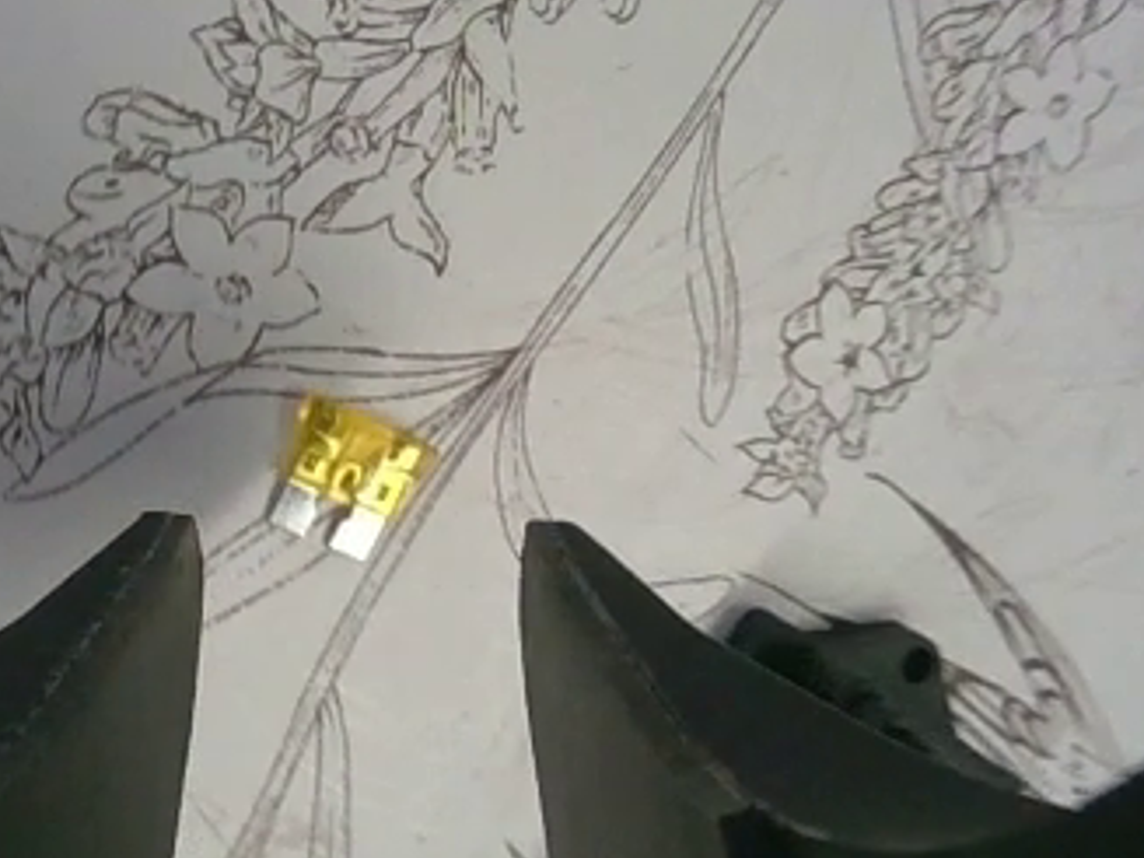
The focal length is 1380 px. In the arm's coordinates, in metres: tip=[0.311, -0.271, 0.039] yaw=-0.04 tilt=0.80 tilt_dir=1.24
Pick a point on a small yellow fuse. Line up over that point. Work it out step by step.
Small yellow fuse: at (358, 464)
Spot straight below the gripper: (253, 486)
Gap right in the image ≈ 0.014 m
Gap up in the image ≈ 0.003 m
Image right, in the arm's axes = (cos(yaw), sin(yaw)) = (cos(-0.04), sin(-0.04)) = (0.999, -0.040)
Image up, in the arm's axes = (-sin(yaw), cos(yaw)) = (0.040, 0.999)
Move = gap right · image right + gap up · image up = 0.014 · (0.999, -0.040) + 0.003 · (0.040, 0.999) = (0.014, 0.002) m
New position = tip + move = (0.311, -0.271) + (0.014, 0.002) = (0.325, -0.269) m
Distance to move = √(0.014² + 0.002²) = 0.014 m
Already lined up (within 0.02 m)? 0.014 < 0.02, so yes
